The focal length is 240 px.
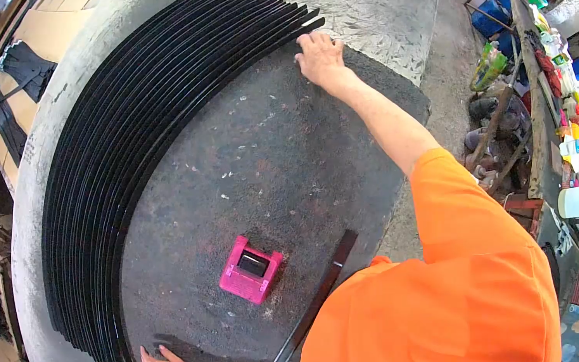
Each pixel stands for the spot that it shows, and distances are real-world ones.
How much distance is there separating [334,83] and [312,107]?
9.5cm

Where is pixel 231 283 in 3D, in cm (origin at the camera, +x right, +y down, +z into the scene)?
(-11.6, 19.8, 42.6)

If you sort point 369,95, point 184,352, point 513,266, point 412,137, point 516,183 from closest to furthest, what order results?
1. point 513,266
2. point 412,137
3. point 369,95
4. point 184,352
5. point 516,183

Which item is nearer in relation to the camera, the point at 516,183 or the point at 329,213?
the point at 329,213

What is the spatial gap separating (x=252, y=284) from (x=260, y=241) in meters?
0.09

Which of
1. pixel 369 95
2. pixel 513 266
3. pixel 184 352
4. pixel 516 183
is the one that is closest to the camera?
pixel 513 266

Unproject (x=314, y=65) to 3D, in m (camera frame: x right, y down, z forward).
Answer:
(0.046, -0.224, 0.425)

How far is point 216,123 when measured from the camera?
1.584 ft

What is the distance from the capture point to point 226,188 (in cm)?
47.5

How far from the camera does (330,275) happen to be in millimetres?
467

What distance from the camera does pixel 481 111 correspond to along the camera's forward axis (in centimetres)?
130.1

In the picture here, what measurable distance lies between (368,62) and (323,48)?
15.0cm

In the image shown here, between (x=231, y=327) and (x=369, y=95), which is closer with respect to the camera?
(x=369, y=95)

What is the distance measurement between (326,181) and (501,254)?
37.4 centimetres

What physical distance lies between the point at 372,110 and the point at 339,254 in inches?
11.52

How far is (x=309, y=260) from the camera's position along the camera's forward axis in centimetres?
46.9

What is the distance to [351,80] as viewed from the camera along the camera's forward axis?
0.39m

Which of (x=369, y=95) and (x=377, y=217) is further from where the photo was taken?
(x=377, y=217)

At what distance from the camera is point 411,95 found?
50.2 cm

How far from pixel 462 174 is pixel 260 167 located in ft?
1.19

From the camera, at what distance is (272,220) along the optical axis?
0.47 metres

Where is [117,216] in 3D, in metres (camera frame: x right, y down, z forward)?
(-0.395, 0.083, 0.440)

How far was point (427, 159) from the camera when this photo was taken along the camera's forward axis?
0.921 ft
